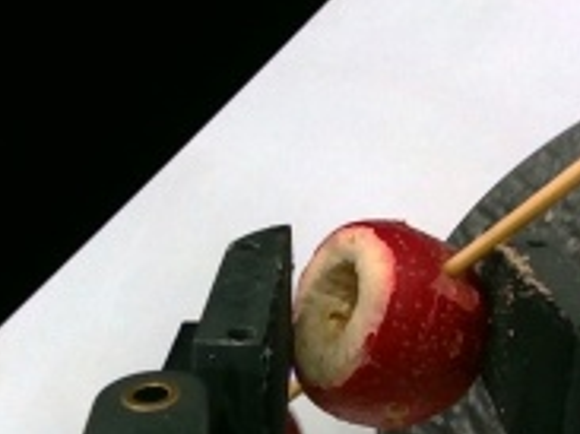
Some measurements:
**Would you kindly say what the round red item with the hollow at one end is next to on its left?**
A black gripper finger

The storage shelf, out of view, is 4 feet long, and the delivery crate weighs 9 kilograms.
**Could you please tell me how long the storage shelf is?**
The storage shelf is 4 feet long.

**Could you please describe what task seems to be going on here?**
The gripper seems to be handling a piece of red fruit on a skewer.

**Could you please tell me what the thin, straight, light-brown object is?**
A wooden skewer or stick

**Give the depth of the top fruit located at (385, 334) relative to the camera. I need it in metres. Leave out the unit.**
0.088

**Which has the larger distance to the camera, point (410, 11) or point (521, 99)?**
point (410, 11)

**How far is point (385, 365) from where the picture was taken in metres? Leave out the unit.**
0.088

